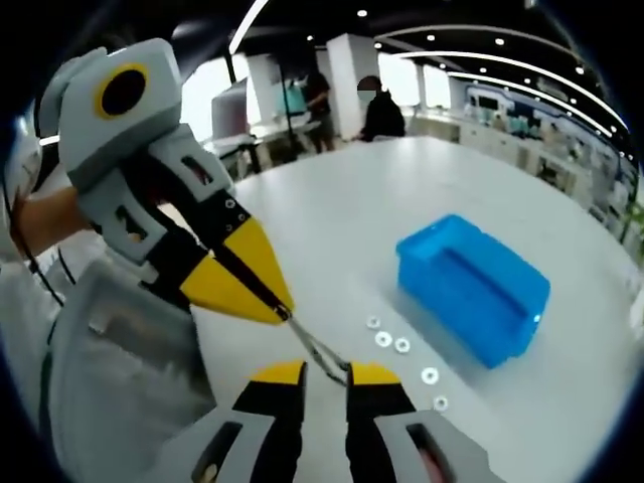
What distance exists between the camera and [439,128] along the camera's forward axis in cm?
269.4

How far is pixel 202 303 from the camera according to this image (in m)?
0.076

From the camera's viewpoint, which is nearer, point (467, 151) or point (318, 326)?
point (318, 326)

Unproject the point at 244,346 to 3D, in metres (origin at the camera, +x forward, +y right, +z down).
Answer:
(0.207, -0.089, 0.100)

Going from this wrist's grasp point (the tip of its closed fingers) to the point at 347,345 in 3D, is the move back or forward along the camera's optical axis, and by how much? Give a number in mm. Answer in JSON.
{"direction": "forward", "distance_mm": 72}

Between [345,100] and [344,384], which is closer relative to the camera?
[344,384]

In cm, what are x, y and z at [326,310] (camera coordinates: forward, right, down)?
(23.3, 0.2, 6.1)

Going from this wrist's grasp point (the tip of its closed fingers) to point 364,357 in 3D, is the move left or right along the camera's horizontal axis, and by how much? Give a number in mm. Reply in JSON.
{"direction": "right", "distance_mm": 34}

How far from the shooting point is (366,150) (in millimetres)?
725

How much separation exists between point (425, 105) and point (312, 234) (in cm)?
583.8

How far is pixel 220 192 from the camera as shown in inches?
3.71

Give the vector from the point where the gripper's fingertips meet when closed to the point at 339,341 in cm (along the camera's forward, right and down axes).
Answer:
(7.6, 1.1, 2.5)

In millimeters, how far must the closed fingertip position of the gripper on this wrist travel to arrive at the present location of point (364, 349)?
80

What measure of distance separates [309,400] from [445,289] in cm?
16.1

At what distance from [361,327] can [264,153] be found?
2.839 metres

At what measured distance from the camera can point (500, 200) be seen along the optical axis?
0.371 meters

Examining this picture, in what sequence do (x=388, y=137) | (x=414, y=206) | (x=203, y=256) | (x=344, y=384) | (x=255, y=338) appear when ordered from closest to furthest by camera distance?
(x=203, y=256), (x=344, y=384), (x=255, y=338), (x=414, y=206), (x=388, y=137)

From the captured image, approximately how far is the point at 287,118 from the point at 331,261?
1629mm

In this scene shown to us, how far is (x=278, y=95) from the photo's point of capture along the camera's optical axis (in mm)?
1365

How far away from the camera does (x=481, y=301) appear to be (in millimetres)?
201

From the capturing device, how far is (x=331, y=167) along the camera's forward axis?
60.1cm

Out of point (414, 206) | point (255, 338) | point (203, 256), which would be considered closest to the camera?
point (203, 256)

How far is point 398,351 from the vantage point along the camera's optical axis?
0.183 metres

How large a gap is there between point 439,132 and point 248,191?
3.585 metres

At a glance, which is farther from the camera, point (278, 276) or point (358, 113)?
point (358, 113)

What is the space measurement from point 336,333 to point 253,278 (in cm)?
14.1

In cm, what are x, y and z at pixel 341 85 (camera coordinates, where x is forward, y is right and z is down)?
(286.0, 29.5, -301.3)
